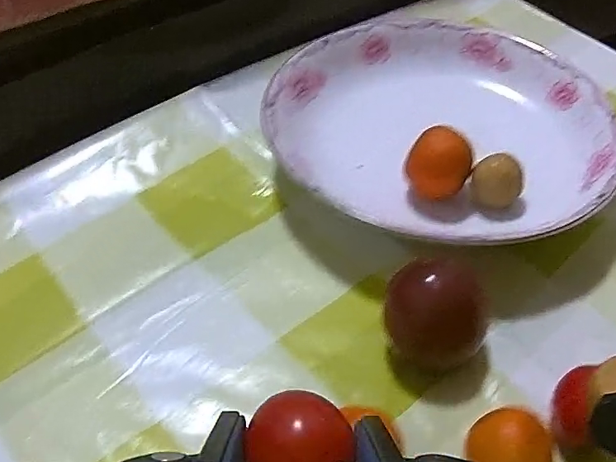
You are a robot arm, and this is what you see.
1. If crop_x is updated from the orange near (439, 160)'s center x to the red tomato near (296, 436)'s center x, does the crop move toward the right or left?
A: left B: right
A
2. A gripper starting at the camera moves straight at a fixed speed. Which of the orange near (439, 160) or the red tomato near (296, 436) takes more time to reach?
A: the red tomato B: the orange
B
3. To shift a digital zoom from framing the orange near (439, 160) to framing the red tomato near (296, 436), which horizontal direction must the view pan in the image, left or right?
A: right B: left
B
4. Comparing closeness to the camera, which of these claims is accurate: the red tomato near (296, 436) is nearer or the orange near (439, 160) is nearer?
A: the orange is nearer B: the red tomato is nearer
B
